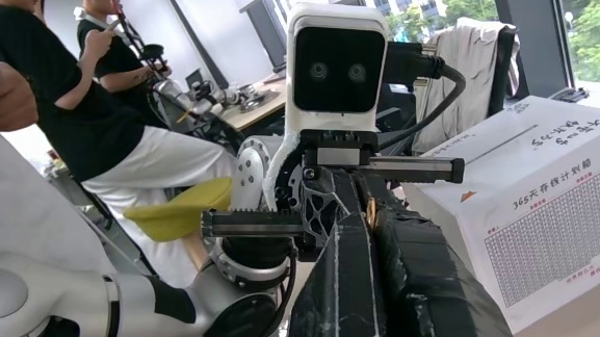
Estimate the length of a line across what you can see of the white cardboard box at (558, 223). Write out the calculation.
Real span: about 17.6 cm
Endpoints: (494, 116), (595, 286)
Span in the image = sqrt((595 - 494)^2 + (286 - 116)^2) = 198 px
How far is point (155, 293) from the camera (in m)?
0.317
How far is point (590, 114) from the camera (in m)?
0.332
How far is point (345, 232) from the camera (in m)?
0.077
